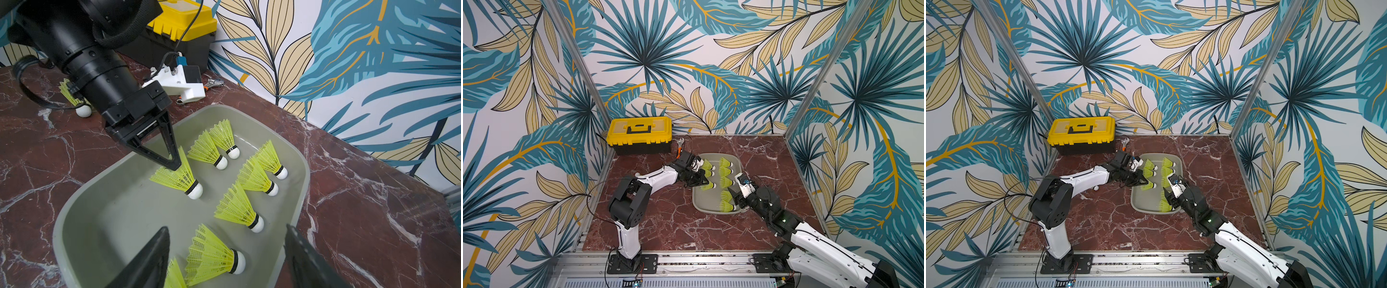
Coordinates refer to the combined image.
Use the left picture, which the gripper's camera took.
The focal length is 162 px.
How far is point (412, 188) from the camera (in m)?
0.42
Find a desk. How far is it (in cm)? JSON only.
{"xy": [37, 154], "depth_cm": 29.2}
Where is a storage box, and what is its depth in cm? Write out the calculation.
Position in the image: (119, 219)
Edge pixels: (71, 196), (304, 196)
Span in pixels = 304 − 71 = 233 px
Real span ≈ 33.2 cm
Depth = focal length × real span / span in pixels = 162 × 33.2 / 233 = 23.1 cm
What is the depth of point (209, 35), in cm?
48.9
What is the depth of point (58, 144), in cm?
31.1
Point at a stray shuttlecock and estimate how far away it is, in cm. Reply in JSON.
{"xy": [83, 110], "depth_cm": 35.1}
